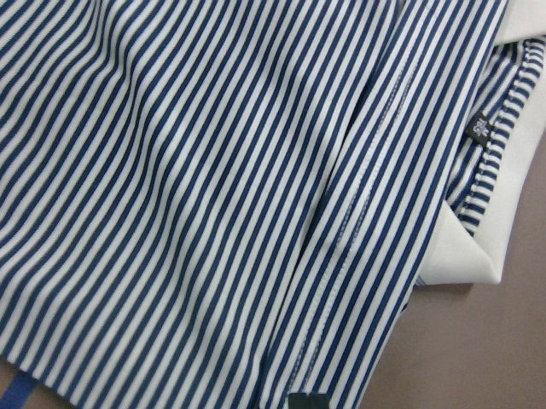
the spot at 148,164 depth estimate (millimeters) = 184
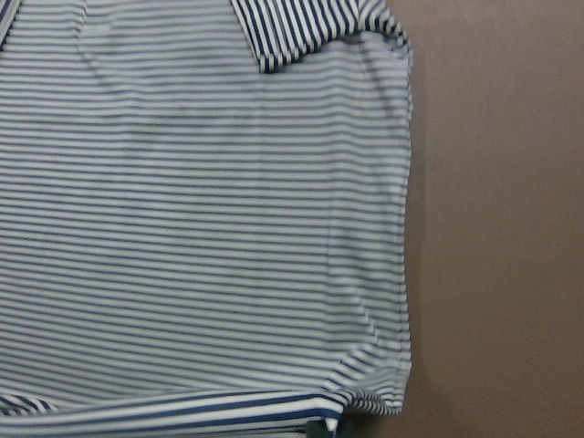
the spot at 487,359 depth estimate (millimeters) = 277
